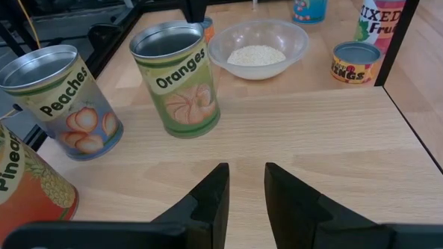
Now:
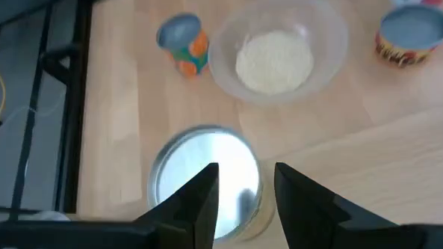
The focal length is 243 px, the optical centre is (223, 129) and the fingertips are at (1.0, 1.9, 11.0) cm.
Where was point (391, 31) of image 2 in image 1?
[342, 53]
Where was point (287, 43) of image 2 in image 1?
[269, 53]
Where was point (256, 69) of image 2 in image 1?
[242, 61]
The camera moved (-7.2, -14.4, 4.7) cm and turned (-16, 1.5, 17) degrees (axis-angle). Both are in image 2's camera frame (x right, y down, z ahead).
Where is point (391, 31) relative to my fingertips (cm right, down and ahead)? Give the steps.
In image 1: (342, 53)
Lens distortion: small
Without the rotation = (342, 53) rotated by (16, -1.5, -17) degrees = (311, -66)
Shift in y = -66 - 31 = -97 px
Pixels from centre = -66 - 129 = -195 px
Depth = (focal length * move down - pixels from centre * move ahead) / shift = (243 * (-14.4) - (-195) * 4.7) / (-97) = (-3499.2 - (-916.5)) / (-97) = -2582.7 / (-97) = 26.6 cm
Right of the camera ~ 18.7 cm
Down from the camera ~ -10.8 cm
Offset = (right, down, depth) - fingertips = (18.7, -10.8, 26.6) - (1.0, 1.9, 11.0) = (17.7, -12.7, 15.6) cm
Between the fingers? no
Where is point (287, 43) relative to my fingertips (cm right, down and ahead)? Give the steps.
In image 1: (269, 53)
Lens distortion: small
Without the rotation = (269, 53) rotated by (16, -1.5, -17) degrees = (230, -41)
Shift in y = -41 - 43 = -84 px
Pixels from centre = -41 - 129 = -170 px
Depth = (focal length * move down - pixels from centre * move ahead) / shift = (243 * (-14.4) - (-170) * 4.7) / (-84) = (-3499.2 - (-799)) / (-84) = -2700.2 / (-84) = 32.1 cm
Right of the camera = (x - centre x) * depth / focal length = (287 - 223) * 32.1 / 243 = 8.5 cm
Down from the camera = (y - centre y) * depth / focal length = (43 - 129) * 32.1 / 243 = -11.4 cm
Offset = (right, down, depth) - fingertips = (8.5, -11.4, 32.1) - (1.0, 1.9, 11.0) = (7.5, -13.3, 21.1) cm
Between the fingers? no
